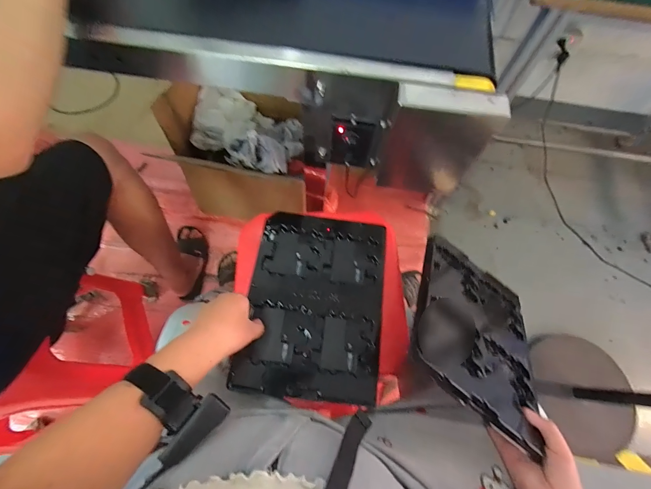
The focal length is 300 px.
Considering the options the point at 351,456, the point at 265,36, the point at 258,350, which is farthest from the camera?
the point at 265,36

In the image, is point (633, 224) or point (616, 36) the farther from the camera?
point (633, 224)

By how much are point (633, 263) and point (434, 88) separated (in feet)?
4.32

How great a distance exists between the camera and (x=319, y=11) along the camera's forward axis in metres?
0.66

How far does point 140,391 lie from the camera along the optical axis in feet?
0.92

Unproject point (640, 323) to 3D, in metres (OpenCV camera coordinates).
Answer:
(1.103, 0.276, 1.060)

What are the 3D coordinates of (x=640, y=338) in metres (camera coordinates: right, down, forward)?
(1.095, 0.325, 1.053)

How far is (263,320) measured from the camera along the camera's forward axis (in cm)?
46.4

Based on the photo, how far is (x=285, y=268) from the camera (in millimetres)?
507

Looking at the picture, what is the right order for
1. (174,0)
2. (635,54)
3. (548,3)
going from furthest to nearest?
(635,54) → (174,0) → (548,3)

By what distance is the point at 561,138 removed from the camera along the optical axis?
1395 millimetres

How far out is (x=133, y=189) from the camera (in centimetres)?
74.0

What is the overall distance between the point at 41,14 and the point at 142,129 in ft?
4.56

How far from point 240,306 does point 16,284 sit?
382 mm

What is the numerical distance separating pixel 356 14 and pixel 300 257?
566 millimetres

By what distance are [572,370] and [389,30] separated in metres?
1.07

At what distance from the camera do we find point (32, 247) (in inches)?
18.78

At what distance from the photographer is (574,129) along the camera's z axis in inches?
53.10

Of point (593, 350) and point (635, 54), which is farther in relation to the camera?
point (635, 54)

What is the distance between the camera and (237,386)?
431 mm

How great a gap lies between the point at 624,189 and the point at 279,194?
1332 millimetres

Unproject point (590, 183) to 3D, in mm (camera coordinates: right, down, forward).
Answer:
(1080, -246, 1234)

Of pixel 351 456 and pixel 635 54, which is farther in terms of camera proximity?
pixel 635 54
